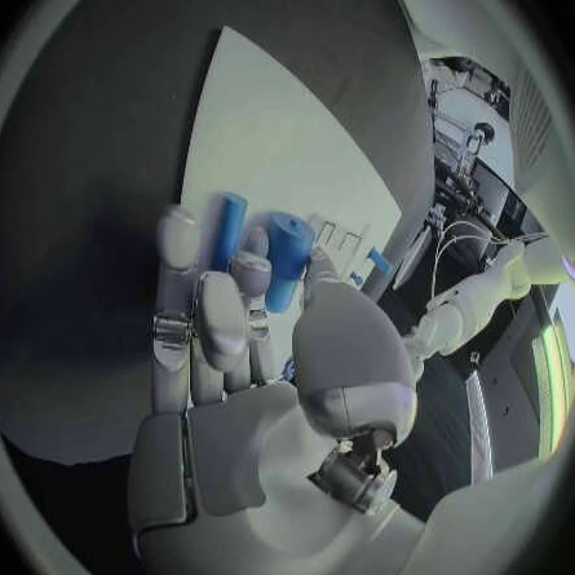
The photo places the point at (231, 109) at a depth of 6.7cm.
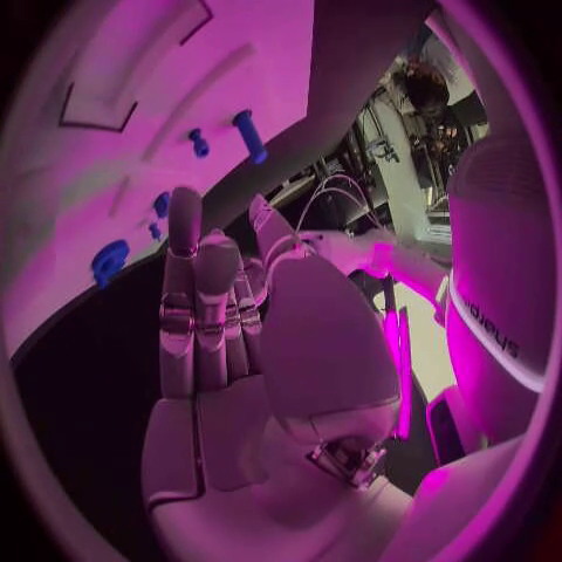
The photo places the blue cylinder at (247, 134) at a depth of 11.9cm.
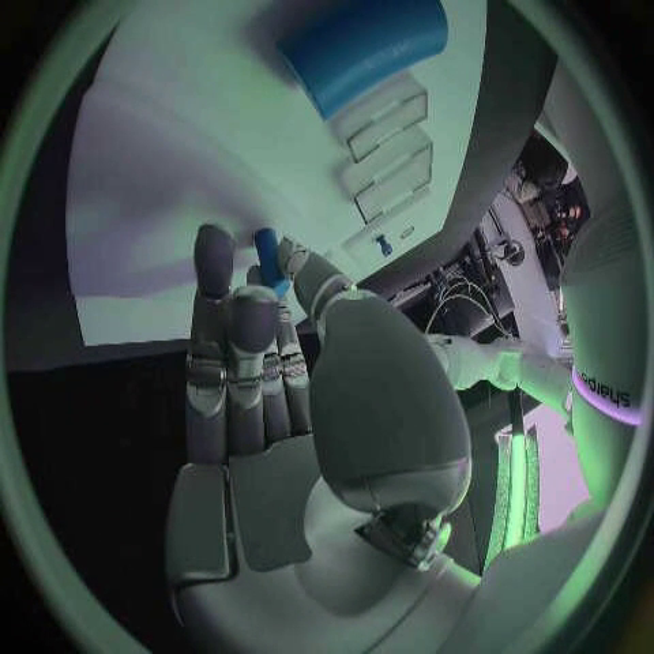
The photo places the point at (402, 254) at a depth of 31.3cm.
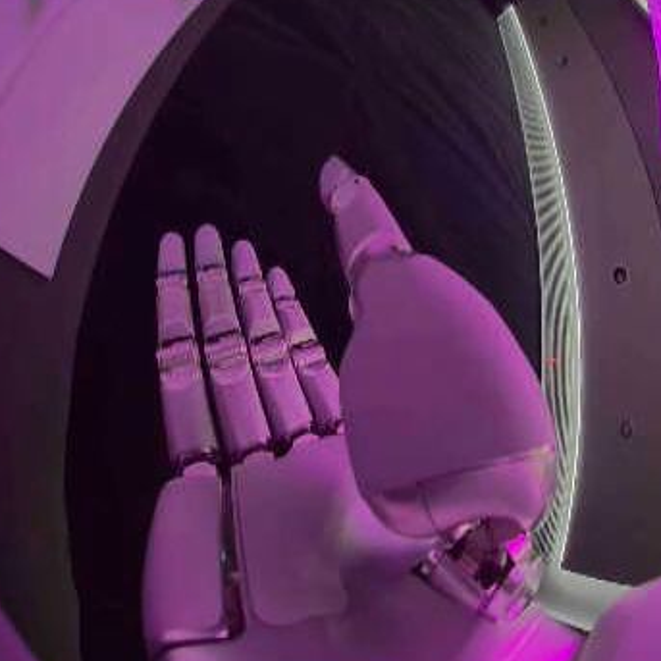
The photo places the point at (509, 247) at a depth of 110.4cm.
